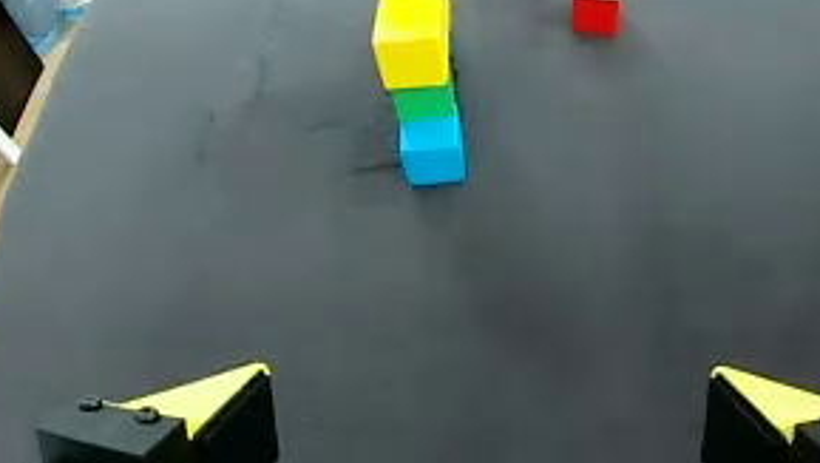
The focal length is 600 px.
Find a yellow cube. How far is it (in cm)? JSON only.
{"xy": [412, 24], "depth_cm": 26.8}
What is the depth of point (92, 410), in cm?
7.8
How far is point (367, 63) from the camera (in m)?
0.38
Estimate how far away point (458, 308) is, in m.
0.28
